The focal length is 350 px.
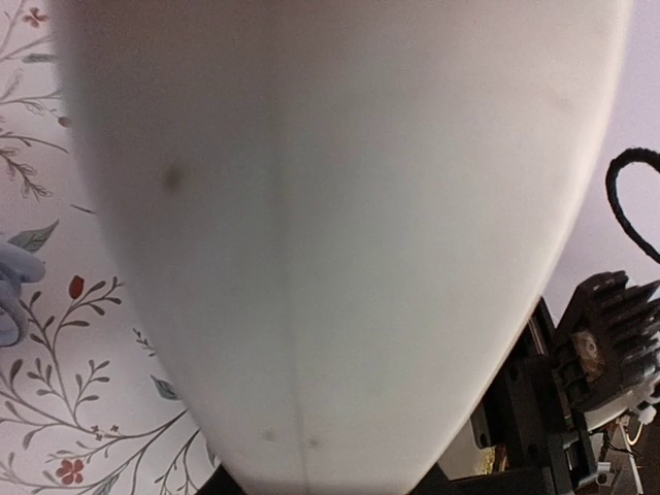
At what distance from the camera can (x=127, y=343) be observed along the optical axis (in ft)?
0.521

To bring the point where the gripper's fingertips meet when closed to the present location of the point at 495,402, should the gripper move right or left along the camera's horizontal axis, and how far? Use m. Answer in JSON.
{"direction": "right", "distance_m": 0.091}

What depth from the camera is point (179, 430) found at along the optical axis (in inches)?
6.82

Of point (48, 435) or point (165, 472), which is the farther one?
point (165, 472)

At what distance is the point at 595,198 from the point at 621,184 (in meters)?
0.066

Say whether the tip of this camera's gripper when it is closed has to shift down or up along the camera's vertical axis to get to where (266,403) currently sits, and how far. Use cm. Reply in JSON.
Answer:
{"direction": "up", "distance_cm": 2.5}

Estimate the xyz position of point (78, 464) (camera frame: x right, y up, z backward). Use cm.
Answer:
(-12.5, -11.2, -12.2)

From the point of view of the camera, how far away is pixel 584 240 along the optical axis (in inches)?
23.34

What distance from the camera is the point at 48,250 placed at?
13.1 cm

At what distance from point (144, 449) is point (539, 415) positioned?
0.202 m

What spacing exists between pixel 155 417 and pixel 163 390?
1.7 centimetres

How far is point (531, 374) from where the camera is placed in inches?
5.33

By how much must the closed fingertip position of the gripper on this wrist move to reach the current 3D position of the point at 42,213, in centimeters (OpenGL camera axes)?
(-13.6, 6.6, -3.7)

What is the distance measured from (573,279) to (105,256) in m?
0.795

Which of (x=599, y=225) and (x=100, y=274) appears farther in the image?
(x=599, y=225)

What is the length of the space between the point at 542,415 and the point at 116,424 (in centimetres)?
20.9

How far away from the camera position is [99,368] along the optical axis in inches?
5.68

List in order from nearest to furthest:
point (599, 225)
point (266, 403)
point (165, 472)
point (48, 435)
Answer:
point (266, 403)
point (48, 435)
point (165, 472)
point (599, 225)

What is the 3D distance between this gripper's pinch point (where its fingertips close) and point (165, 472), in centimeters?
14.1

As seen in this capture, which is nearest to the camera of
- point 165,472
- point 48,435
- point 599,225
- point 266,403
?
point 266,403

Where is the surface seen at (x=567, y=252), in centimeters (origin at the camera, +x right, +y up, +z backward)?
(50.5, -2.0, -62.0)

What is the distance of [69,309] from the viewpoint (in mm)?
137

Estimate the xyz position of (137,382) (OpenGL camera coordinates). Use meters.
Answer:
(-0.101, -0.074, -0.159)

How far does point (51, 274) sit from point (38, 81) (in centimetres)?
9.9

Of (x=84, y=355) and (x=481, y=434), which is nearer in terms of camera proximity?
(x=84, y=355)

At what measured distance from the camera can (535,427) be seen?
0.412 feet

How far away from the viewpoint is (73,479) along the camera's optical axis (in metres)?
0.117
